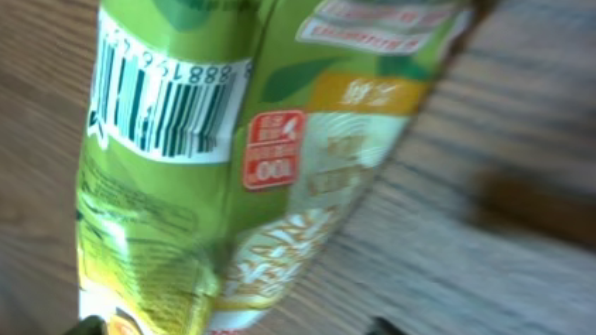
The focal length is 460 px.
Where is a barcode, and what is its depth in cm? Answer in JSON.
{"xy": [167, 99], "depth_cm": 6.8}
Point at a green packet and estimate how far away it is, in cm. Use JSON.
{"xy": [283, 24], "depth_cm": 6.4}
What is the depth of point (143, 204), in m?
0.083
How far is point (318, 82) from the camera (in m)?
0.075
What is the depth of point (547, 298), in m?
0.099
